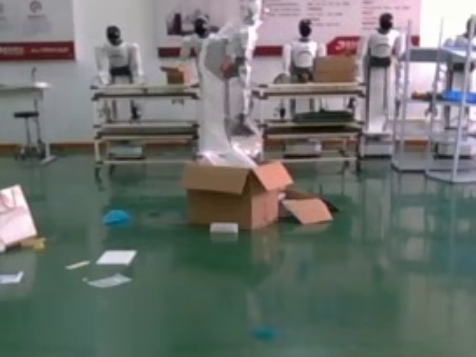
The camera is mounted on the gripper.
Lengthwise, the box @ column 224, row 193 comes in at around 0.59 meters.
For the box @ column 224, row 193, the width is 0.36 meters.
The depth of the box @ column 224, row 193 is 4.36 meters.
